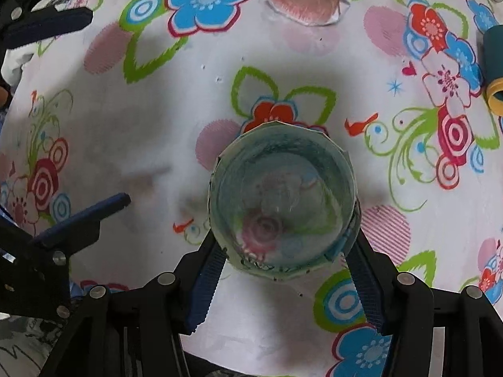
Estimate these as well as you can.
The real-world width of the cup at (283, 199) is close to 0.054 m.
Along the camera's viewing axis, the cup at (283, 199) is 0.083 m out.
